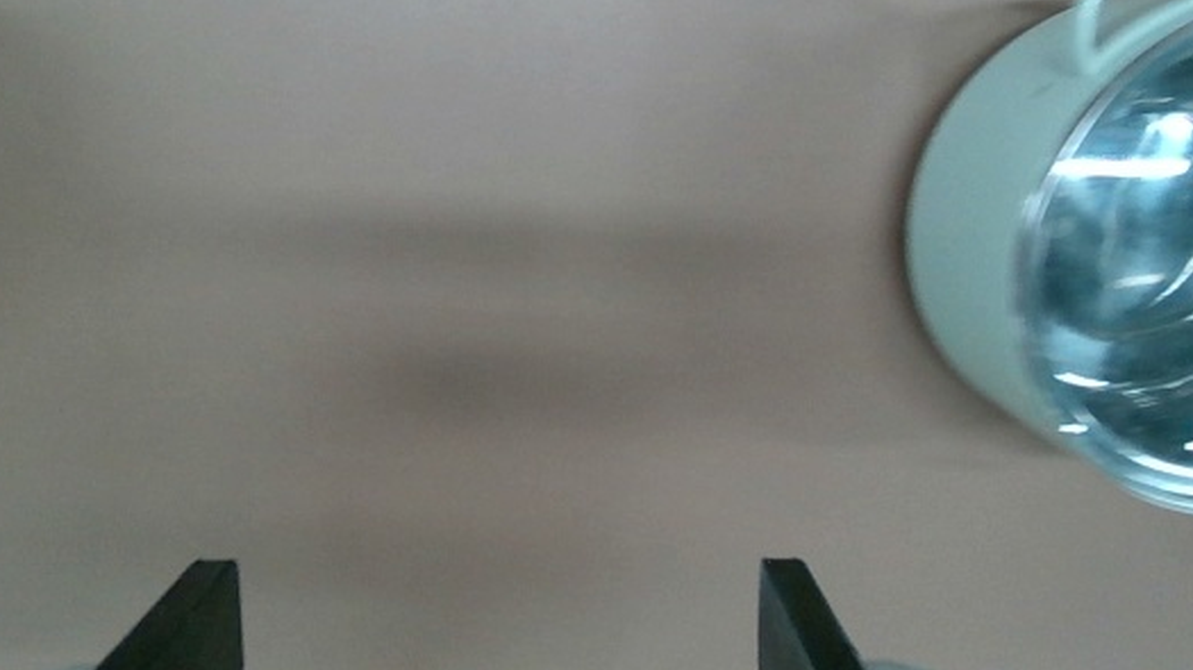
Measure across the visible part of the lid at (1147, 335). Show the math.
Real size ≈ 20.1 cm
Edge pixels: (1147, 53), (1147, 496)
Size in the image = 496 - 53 = 443 px
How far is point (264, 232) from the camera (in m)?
0.500
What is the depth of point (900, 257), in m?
0.516
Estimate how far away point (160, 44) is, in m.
0.477
